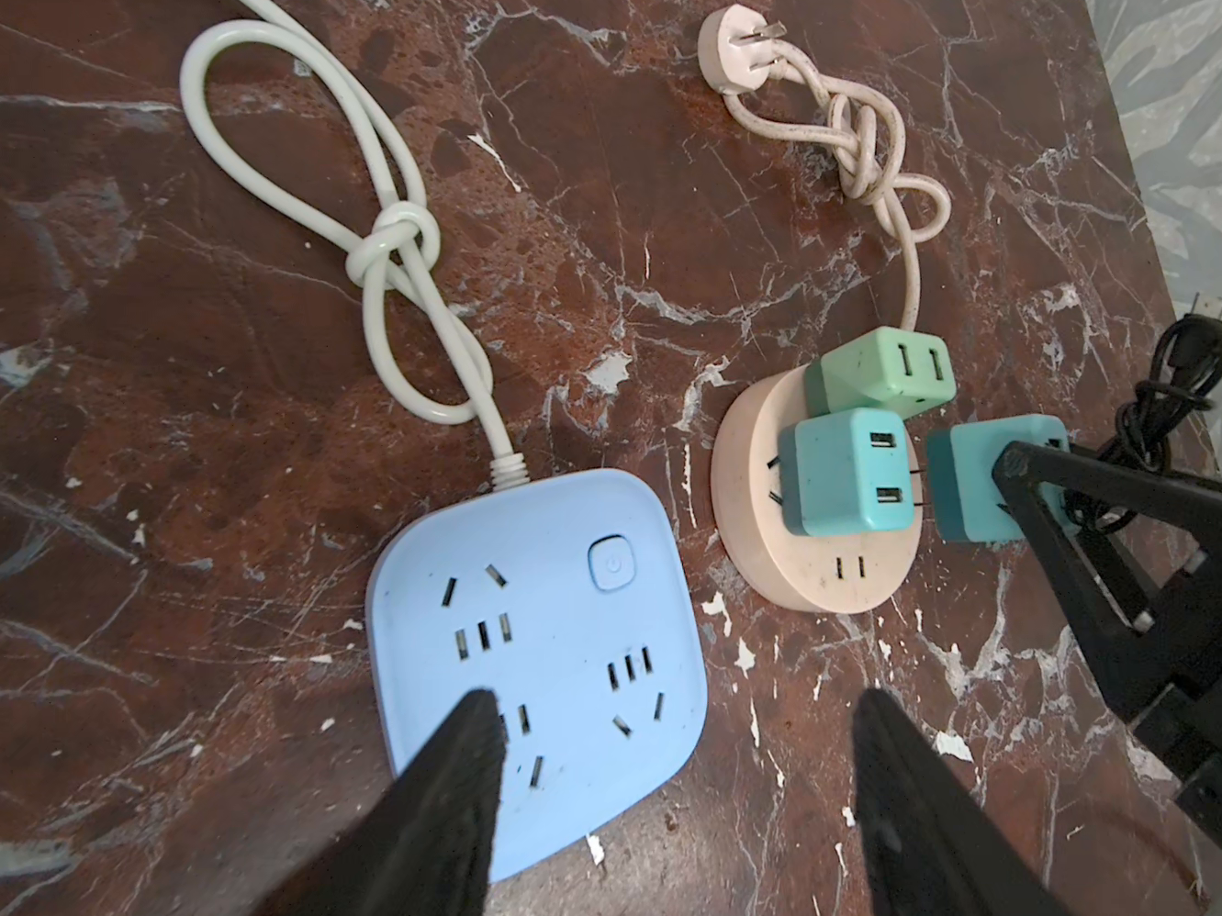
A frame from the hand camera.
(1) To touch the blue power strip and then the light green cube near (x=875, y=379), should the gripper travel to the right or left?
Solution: right
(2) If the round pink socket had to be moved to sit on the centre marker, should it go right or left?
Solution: left
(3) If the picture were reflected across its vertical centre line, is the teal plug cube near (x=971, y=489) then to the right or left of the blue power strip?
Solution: left
